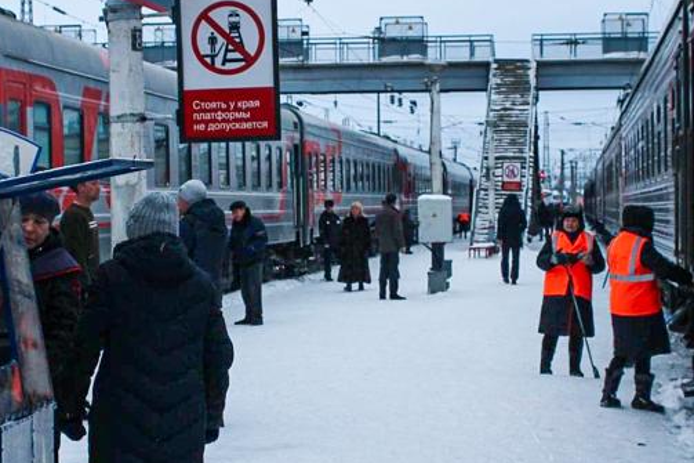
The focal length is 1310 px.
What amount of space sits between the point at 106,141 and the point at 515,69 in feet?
103

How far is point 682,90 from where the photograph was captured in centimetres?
1249

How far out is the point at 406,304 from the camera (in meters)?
19.1

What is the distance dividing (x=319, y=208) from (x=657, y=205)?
13.6 meters

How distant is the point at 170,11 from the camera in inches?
331

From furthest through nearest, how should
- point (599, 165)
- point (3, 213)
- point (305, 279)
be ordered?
point (599, 165) → point (305, 279) → point (3, 213)

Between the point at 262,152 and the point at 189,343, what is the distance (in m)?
18.9

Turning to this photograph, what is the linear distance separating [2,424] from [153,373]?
565 mm

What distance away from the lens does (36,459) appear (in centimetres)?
493

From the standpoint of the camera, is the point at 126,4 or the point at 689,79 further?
the point at 689,79

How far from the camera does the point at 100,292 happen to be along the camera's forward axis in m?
4.82

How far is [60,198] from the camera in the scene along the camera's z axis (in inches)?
498

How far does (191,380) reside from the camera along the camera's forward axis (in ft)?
15.8

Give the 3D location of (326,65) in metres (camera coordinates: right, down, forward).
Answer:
(-0.75, -5.95, 47.43)

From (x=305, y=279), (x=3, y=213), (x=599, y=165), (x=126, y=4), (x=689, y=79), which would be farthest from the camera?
(x=599, y=165)

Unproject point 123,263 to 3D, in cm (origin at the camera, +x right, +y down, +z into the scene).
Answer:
(-83, 12, 483)

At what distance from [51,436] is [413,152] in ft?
138

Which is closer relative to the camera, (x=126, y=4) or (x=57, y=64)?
(x=126, y=4)

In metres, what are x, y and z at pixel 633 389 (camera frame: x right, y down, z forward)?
(2.34, 1.29, 10.80)

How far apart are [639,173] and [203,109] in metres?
11.5

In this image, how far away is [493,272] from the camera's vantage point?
2734cm

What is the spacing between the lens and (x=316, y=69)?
156 feet

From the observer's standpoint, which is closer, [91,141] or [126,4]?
[126,4]
